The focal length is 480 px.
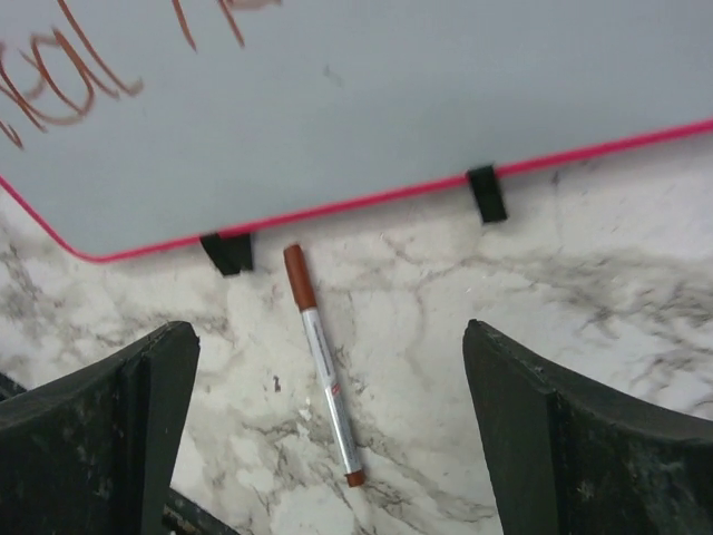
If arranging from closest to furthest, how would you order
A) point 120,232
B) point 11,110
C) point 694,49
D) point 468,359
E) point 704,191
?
point 468,359 → point 694,49 → point 704,191 → point 11,110 → point 120,232

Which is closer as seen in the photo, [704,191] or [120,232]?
[704,191]

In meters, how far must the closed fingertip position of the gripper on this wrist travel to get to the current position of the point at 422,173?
0.12

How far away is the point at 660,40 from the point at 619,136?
0.130ft

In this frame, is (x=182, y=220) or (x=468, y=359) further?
(x=182, y=220)

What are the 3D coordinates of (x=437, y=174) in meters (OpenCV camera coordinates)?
(0.040, -0.046, 0.239)

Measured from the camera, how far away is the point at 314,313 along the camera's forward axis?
28.5 centimetres

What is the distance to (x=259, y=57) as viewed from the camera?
21.5 cm

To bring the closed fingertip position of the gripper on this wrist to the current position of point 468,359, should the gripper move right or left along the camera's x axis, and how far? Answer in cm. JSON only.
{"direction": "right", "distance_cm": 4.2}

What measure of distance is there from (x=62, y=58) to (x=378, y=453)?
0.26 meters

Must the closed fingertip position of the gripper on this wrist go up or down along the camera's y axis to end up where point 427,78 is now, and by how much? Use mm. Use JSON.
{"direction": "up", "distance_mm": 101}

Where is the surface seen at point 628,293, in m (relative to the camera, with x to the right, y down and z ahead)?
(0.127, 0.012, 0.228)

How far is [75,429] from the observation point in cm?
8.0

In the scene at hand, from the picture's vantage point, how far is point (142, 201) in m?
0.29

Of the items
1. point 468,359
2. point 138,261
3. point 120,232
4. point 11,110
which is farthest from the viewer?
point 138,261

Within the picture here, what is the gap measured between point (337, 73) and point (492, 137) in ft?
0.25

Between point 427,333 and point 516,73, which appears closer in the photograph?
point 516,73

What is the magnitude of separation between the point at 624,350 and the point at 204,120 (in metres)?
0.23

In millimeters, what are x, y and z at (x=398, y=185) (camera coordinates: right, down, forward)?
(21, -42, 248)

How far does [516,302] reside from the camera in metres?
0.25

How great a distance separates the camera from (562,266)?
24.1 centimetres

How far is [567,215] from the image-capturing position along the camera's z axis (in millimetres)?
244

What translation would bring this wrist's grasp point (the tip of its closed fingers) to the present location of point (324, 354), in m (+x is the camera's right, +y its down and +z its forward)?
(-0.010, 0.031, 0.130)

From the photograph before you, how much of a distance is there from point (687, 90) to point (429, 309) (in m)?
0.15

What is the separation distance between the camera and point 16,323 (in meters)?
0.41

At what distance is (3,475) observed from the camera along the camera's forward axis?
63mm

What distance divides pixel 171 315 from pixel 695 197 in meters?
0.32
